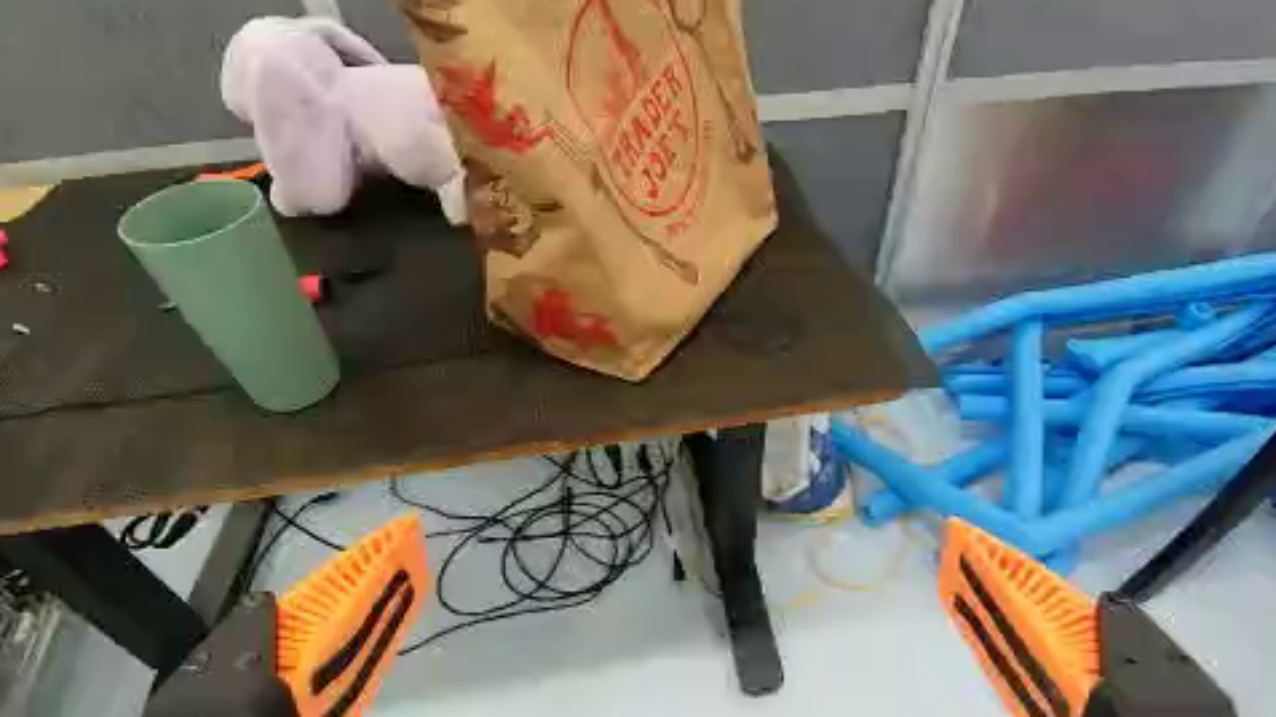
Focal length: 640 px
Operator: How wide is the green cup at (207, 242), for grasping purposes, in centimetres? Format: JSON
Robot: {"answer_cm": 8.1}
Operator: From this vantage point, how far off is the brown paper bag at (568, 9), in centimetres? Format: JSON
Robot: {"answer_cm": 45.4}
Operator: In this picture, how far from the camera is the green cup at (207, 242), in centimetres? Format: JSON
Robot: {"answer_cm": 41.3}
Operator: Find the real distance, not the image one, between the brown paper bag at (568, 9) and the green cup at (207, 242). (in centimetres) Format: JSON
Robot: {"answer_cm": 29.1}
